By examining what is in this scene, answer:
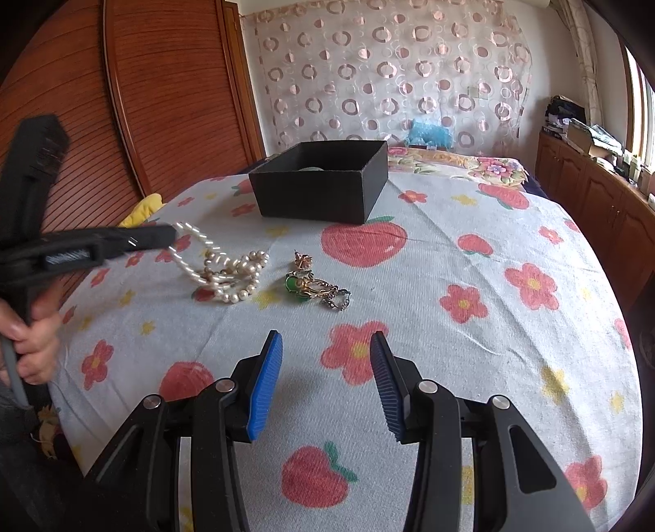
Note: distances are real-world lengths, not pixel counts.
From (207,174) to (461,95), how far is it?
186.1cm

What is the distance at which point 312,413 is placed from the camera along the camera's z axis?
0.12 meters

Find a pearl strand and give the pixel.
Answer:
(213, 262)

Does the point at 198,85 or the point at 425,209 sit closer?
the point at 425,209

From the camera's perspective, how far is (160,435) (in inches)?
1.99

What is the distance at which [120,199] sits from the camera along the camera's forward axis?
67.0 centimetres

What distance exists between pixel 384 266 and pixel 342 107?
208.1 cm

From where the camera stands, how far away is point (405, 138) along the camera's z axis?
1.79 m

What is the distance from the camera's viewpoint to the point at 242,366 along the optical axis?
0.09 m

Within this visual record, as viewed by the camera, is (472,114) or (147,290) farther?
(472,114)

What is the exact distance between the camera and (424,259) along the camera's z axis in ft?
0.65

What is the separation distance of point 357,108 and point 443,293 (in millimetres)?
2079

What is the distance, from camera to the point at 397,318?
0.522ft

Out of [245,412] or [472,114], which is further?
[472,114]

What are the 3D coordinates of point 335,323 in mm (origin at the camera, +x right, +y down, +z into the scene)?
(6, 31, 164)

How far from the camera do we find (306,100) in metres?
1.78

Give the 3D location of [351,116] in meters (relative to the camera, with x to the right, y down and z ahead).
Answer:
(0.208, -1.318, 1.785)

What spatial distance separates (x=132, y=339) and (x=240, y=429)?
187mm
